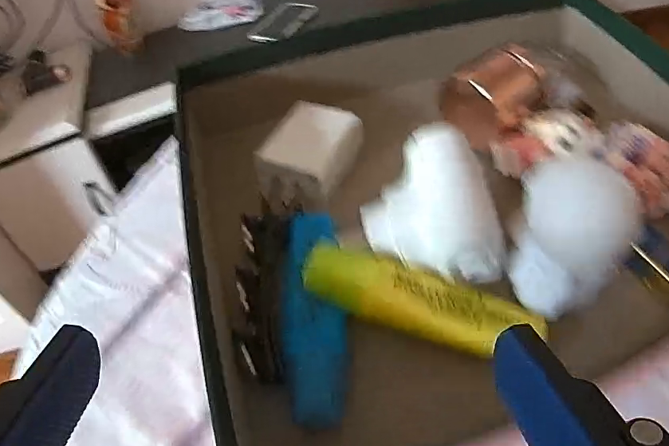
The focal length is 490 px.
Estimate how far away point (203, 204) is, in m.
0.23
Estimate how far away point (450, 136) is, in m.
0.19
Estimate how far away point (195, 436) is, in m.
0.18
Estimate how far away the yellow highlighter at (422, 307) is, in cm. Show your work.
True span ~ 2.5 cm
Edges: (414, 335), (434, 273)
Apparent span = sqrt((434 - 414)**2 + (335 - 273)**2) = 65 px
Distance = focal length * true span / apparent span = 490 * 2.5 / 65 = 18.8 cm
